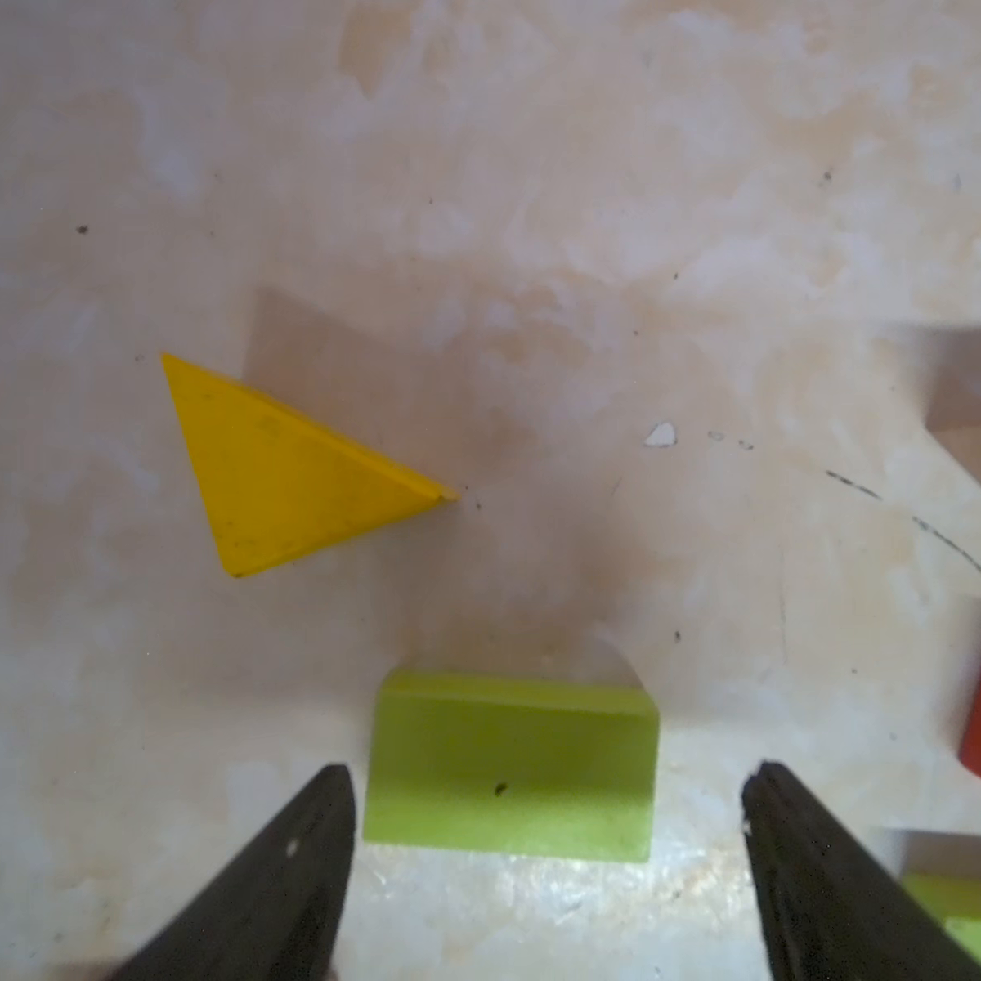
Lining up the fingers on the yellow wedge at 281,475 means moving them 4.8 centimetres to the left and 4.4 centimetres up.
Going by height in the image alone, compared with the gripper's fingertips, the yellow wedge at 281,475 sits higher.
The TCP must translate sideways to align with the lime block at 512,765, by 0.7 centimetres to the left.
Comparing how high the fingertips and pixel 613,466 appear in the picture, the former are lower.
